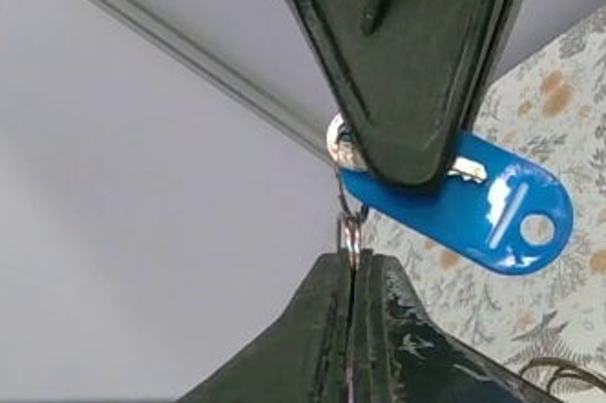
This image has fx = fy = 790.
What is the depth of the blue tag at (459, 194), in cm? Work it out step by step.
Physical size ~ 2.0 cm
Edge pixels: (435, 241), (488, 141)
Size in pixels = sqrt((488 - 435)**2 + (241 - 141)**2) = 113 px
Depth = focal length * physical size / size in pixels = 790 * 2.0 / 113 = 14.0 cm
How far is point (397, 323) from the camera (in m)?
0.10
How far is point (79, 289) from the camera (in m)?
0.81
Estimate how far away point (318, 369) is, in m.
0.09
